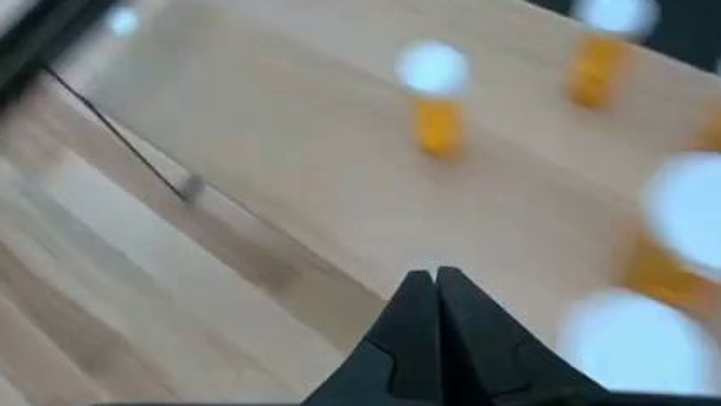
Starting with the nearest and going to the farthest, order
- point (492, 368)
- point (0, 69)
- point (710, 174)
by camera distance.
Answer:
point (492, 368), point (710, 174), point (0, 69)

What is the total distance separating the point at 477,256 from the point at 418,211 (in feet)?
0.125

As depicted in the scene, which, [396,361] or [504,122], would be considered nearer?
[396,361]

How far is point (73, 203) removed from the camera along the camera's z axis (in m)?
0.507

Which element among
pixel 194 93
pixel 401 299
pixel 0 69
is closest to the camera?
pixel 401 299

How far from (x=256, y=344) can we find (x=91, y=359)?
0.451 ft

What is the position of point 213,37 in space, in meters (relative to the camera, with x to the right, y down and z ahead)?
(-0.096, -0.108, 0.359)

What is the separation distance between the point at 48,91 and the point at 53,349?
277 mm

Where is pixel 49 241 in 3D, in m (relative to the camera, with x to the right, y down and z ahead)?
(-0.279, 0.035, 0.494)

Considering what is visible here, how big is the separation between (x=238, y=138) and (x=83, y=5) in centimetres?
40.1

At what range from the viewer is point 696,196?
0.191 metres

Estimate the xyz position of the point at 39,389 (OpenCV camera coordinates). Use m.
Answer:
(-0.254, 0.148, 0.436)

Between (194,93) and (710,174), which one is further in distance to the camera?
(194,93)

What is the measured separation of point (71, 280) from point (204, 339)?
0.140 meters

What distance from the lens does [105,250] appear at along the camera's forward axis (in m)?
0.479

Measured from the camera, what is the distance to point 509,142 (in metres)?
0.289

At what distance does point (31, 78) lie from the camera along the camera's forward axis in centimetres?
58.2

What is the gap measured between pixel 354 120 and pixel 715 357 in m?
0.209

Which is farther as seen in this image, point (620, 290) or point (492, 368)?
point (620, 290)

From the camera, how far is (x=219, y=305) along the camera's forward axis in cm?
43.9

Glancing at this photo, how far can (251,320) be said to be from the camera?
42.9 centimetres

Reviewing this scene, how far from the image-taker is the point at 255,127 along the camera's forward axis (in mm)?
323

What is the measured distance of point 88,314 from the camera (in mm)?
456
